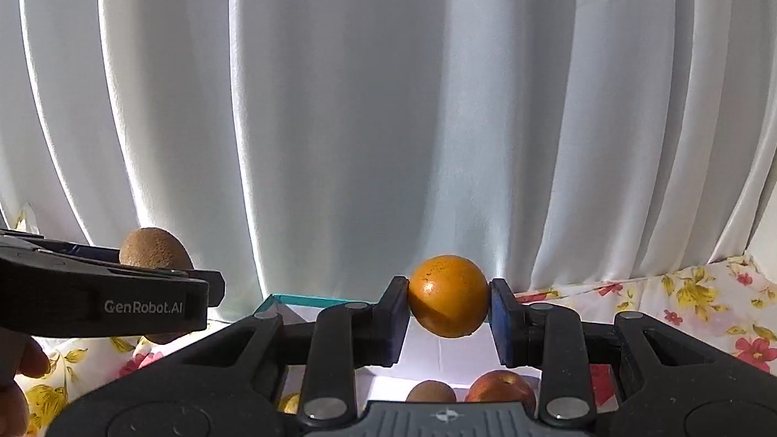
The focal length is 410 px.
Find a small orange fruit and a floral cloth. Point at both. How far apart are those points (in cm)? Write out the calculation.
Small orange fruit: at (448, 294), depth ~ 12.0 cm
Floral cloth: at (724, 304), depth ~ 45.5 cm
Offset across the image ~ 40.0 cm
Depth offset = 45.5 - 12.0 = 33.5 cm
Total distance = sqrt(offset across the image**2 + depth offset**2) = sqrt(40.0**2 + 33.5**2) = 52.2 cm
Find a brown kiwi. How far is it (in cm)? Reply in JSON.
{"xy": [145, 246], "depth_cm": 17.4}
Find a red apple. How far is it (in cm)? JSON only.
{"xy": [497, 386], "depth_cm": 32.9}
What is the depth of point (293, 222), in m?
0.419
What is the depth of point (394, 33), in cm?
36.8
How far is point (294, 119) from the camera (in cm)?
37.3
